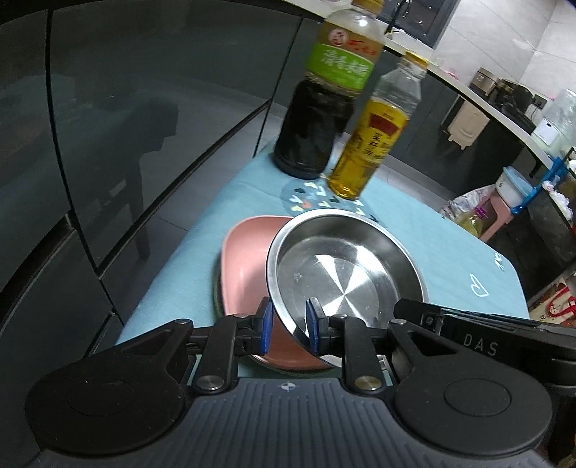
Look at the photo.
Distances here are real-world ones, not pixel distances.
**Question:** Work out how far pixel (x=429, y=98) is from pixel (x=364, y=32).
**Answer:** Roughly 143 cm.

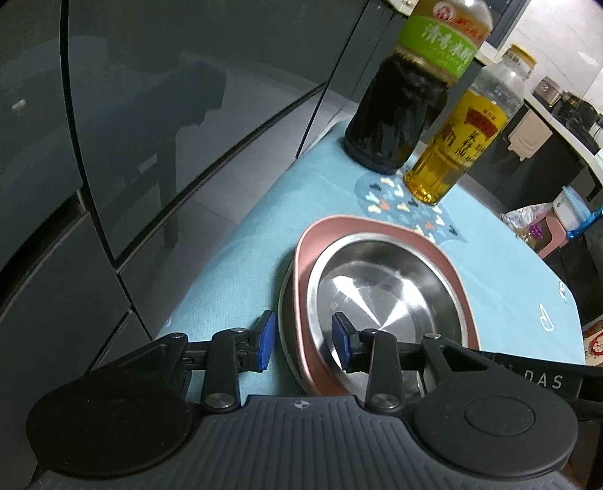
**Question:** Work out how far pixel (x=479, y=199) is from pixel (x=483, y=284).
**Answer:** Roughly 164 cm.

